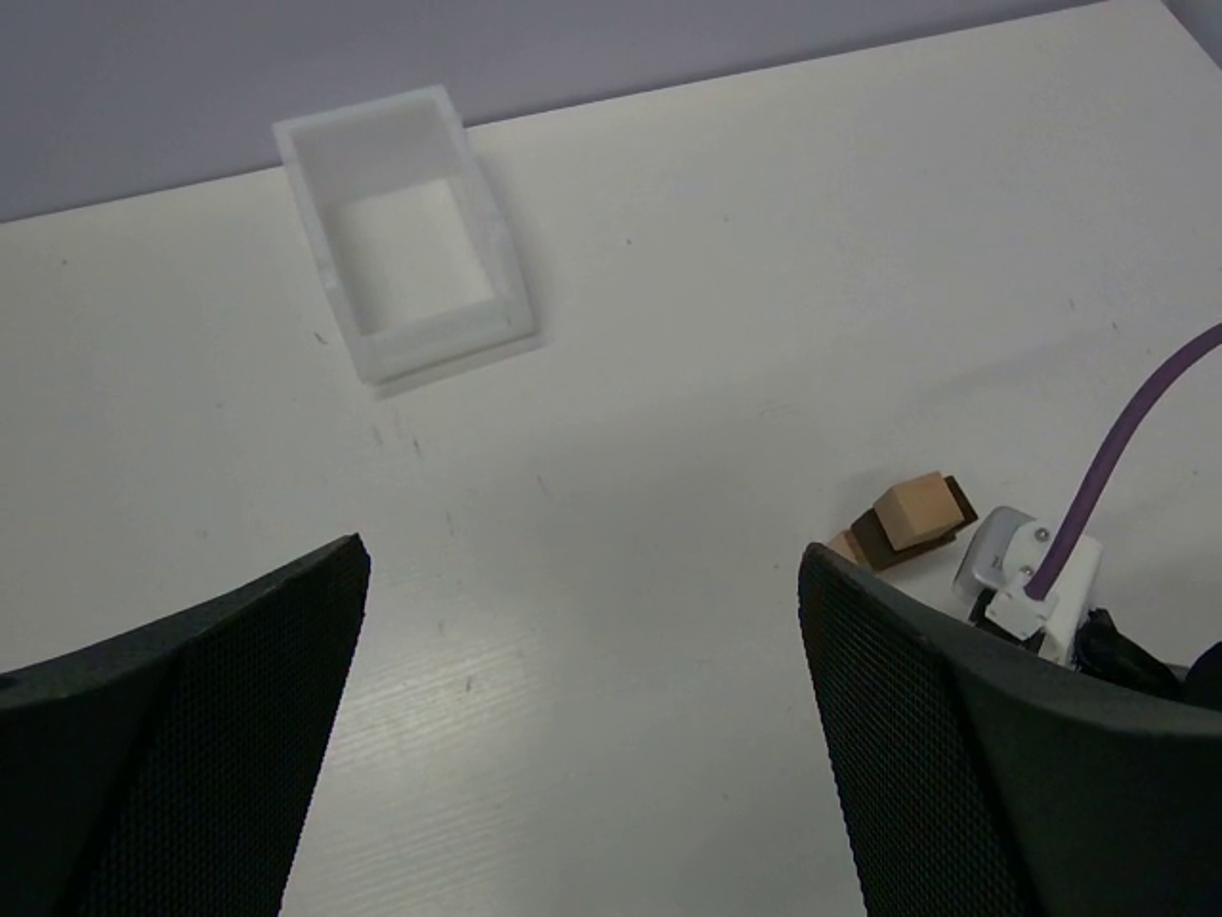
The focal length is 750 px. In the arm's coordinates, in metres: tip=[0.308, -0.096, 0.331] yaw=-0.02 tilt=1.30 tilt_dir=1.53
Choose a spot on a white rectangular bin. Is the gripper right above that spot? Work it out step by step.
White rectangular bin: pixel (316, 232)
Spot straight below the gripper: (570, 715)
Offset right in the picture ≈ -0.172 m
Offset up in the picture ≈ 0.281 m
Picture right, in the arm's axes = (cos(yaw), sin(yaw)) = (cos(-0.02), sin(-0.02)) = (1.000, -0.020)
Picture up, in the arm's axes = (-sin(yaw), cos(yaw)) = (0.020, 1.000)
Move = offset right · picture right + offset up · picture up = -0.172 · (1.000, -0.020) + 0.281 · (0.020, 1.000) = (-0.166, 0.284) m
Target = tip + move = (0.308, -0.096) + (-0.166, 0.284) = (0.142, 0.188) m
Length of the move = √((-0.166)² + 0.284²) = 0.329 m
Lined up (within 0.02 m)? 0.329 ≥ 0.02, so no
